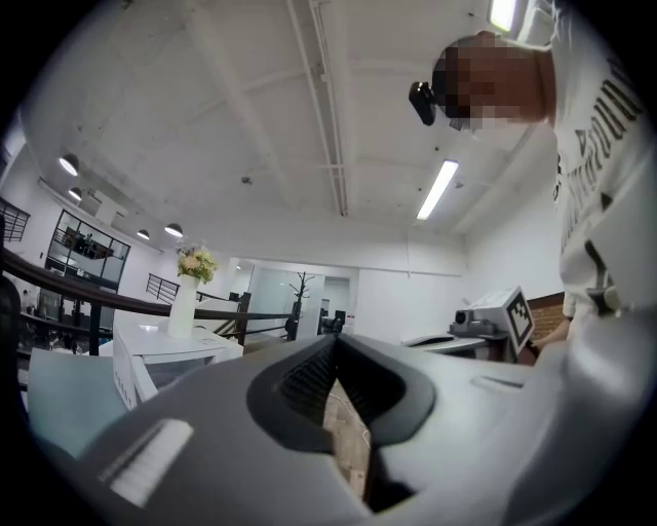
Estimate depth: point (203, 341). 0.45 meters
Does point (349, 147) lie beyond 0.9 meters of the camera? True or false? true
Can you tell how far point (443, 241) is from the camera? 3.08 meters
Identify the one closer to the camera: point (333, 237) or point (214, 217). point (333, 237)
